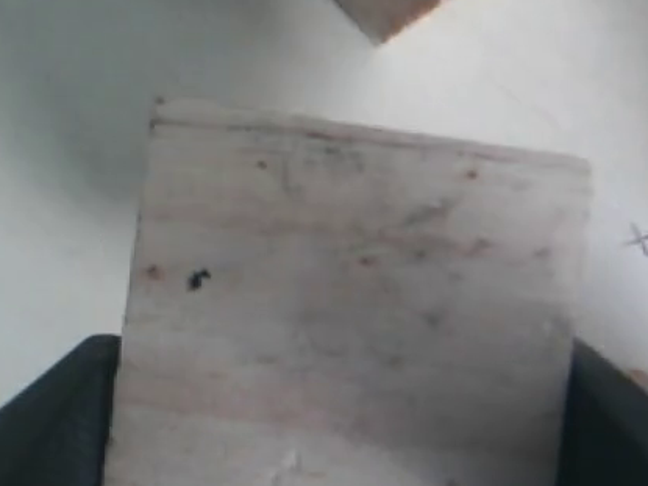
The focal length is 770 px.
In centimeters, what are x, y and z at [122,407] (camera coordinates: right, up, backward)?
(-2.6, -2.1, -10.4)

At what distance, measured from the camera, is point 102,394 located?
10.3 centimetres

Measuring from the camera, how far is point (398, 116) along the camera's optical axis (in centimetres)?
19.6

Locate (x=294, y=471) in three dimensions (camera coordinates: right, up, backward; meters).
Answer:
(-0.004, -0.029, -0.103)

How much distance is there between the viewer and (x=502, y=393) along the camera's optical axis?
102 millimetres

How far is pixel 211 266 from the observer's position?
10.3 centimetres

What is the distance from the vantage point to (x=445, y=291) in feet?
0.335

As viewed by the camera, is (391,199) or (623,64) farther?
(623,64)

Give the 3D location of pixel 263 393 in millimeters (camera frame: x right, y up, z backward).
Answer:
(-8, -20, -103)

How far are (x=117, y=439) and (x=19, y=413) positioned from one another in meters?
0.017

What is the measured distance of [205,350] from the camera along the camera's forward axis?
0.340 ft

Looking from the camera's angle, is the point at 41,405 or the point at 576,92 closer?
the point at 41,405

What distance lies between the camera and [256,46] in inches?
7.45

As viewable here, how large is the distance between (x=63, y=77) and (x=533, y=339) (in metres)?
0.134

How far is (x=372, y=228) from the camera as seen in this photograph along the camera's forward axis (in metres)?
0.102

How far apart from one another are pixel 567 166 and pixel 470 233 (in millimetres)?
16

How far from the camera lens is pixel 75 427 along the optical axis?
0.096 metres

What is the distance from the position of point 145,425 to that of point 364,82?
0.379 ft

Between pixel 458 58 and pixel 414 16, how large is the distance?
0.165ft

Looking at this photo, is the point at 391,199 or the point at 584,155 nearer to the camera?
the point at 391,199
